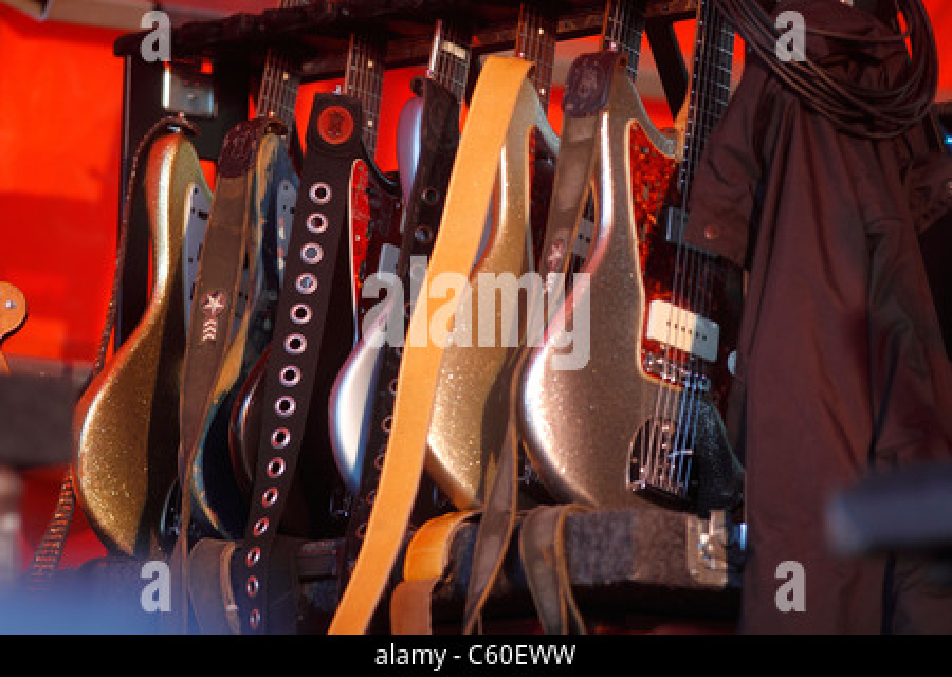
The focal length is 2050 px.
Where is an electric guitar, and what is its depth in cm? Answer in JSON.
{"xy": [413, 242], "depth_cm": 222.2}
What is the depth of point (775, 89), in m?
2.12
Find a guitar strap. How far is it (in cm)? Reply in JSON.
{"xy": [424, 358], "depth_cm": 206.6}
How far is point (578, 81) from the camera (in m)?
2.17
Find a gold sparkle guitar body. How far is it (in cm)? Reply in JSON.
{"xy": [140, 375], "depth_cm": 237.9}
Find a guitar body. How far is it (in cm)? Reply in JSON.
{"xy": [620, 356], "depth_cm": 206.8}
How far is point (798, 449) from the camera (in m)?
1.94
